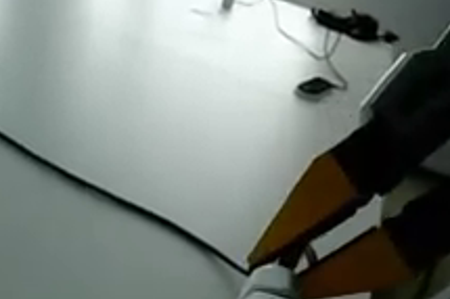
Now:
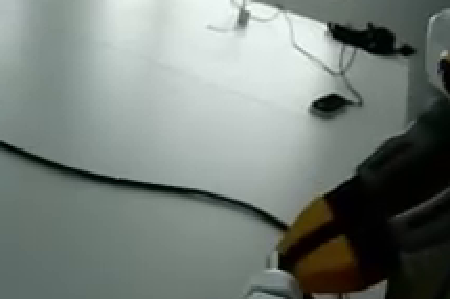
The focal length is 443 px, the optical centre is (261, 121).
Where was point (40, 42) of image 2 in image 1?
[27, 23]
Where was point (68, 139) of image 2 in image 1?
[56, 117]
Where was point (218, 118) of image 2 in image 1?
[205, 98]
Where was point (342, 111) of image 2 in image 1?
[327, 95]
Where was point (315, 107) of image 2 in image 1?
[300, 90]
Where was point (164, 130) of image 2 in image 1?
[152, 109]
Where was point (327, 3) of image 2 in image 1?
out of view
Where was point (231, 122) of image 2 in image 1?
[218, 102]
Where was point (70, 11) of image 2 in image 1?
out of view
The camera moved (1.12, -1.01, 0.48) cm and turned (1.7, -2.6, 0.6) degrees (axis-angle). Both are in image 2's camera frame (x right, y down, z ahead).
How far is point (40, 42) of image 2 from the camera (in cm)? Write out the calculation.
Same point in image 1: (27, 23)
Lens distortion: too large to triangulate
Estimated depth: about 85.3 cm
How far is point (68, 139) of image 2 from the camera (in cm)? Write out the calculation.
Same point in image 1: (56, 117)
Lens distortion: too large to triangulate
Estimated depth: about 55.1 cm
